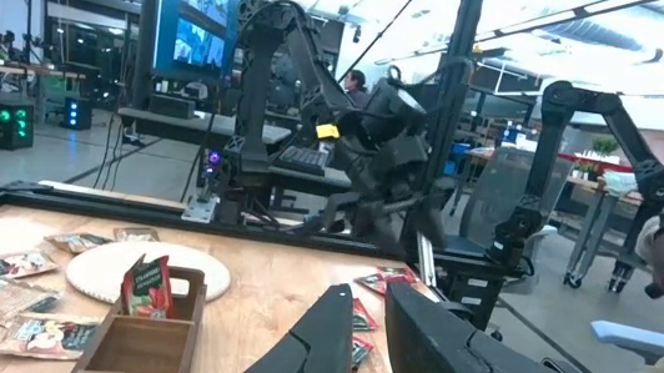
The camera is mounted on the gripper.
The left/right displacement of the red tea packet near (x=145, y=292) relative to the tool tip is 7.2 in to the left.
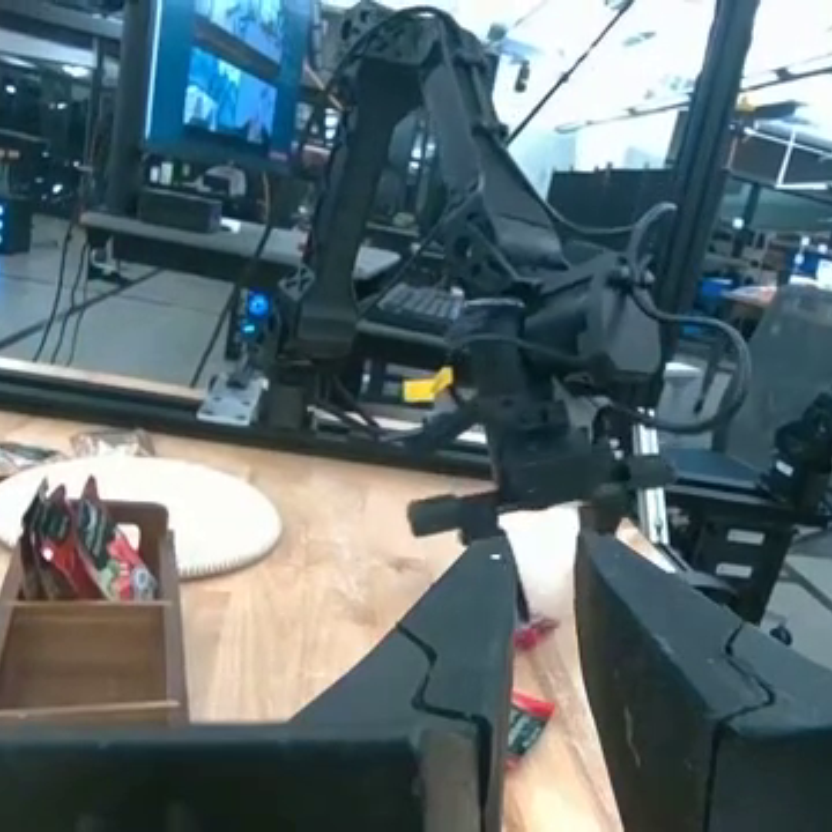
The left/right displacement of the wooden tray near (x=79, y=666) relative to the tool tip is 7.6 in to the left.
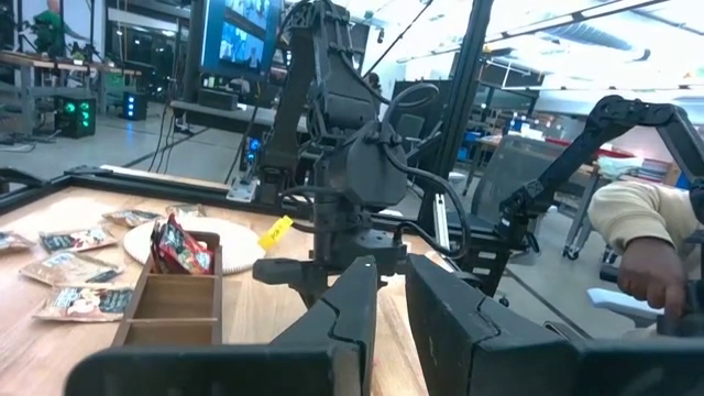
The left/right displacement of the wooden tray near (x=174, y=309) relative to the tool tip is 7.5 in to the left.
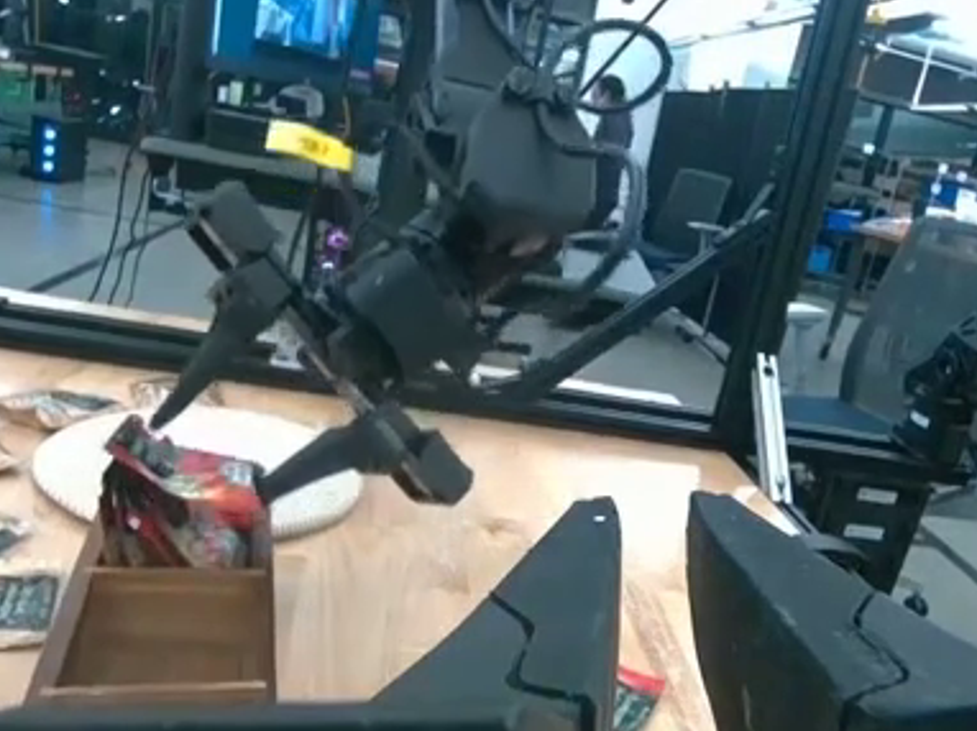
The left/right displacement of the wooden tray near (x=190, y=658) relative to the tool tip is 6.0 in to the left.
